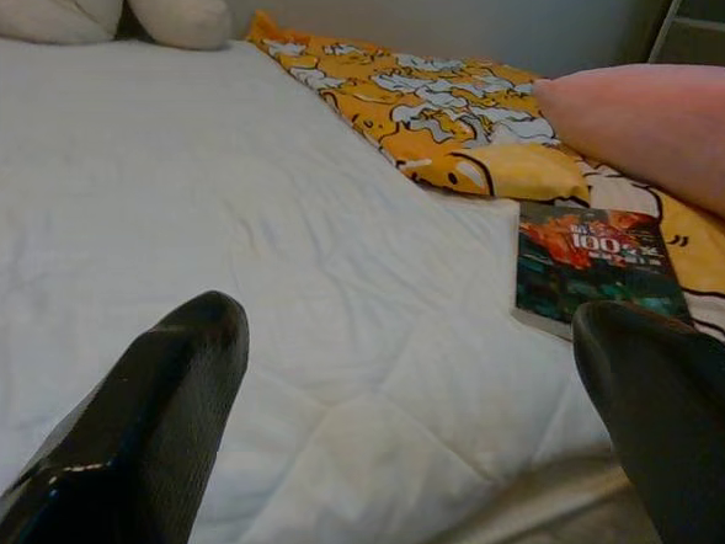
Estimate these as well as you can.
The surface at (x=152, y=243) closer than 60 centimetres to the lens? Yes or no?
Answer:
yes
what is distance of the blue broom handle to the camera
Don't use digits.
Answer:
no blue broom handle visible
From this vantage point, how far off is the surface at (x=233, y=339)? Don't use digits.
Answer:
nine centimetres
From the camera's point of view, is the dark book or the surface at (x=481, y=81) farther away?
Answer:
the surface at (x=481, y=81)
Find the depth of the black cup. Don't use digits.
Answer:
not in frame
